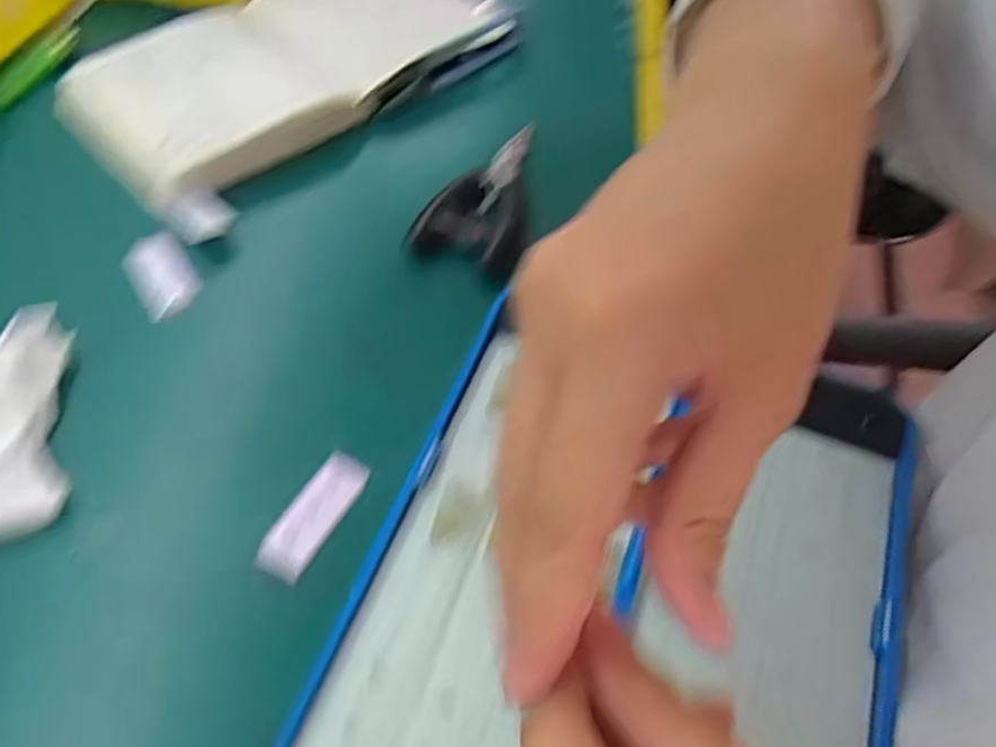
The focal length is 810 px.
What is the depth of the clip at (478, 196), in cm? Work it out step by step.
Edge pixels: (505, 142), (504, 284)
Physical size ~ 7.1 cm
Size in the image = sqrt((505 - 504)**2 + (284 - 142)**2) = 142 px
Depth = focal length * physical size / size in the image = 810 * 7.1 / 142 = 40.5 cm
